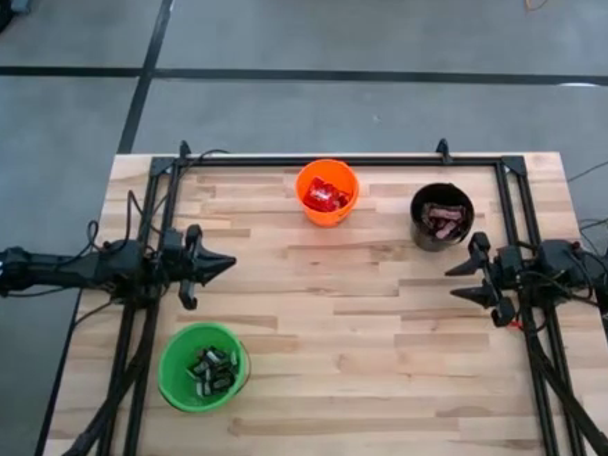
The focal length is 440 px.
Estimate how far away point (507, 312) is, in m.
0.79
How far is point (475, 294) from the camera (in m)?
0.84
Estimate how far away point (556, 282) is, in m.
0.87
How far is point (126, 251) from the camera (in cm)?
78.4
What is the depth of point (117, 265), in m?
0.77
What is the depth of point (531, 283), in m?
0.85
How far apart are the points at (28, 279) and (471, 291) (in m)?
0.89
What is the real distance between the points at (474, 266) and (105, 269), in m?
0.72
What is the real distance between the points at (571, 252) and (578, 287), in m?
0.10
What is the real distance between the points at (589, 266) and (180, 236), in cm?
78.7
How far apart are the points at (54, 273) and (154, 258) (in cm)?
19.4
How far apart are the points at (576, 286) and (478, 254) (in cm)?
18.7
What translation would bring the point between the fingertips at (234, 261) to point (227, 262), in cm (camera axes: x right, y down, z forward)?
-1.2, 0.2, -1.0
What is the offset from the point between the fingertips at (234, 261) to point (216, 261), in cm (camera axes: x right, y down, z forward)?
-3.3, -0.1, -1.3
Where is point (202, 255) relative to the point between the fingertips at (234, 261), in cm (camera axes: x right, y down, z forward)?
-6.1, -1.2, -1.2
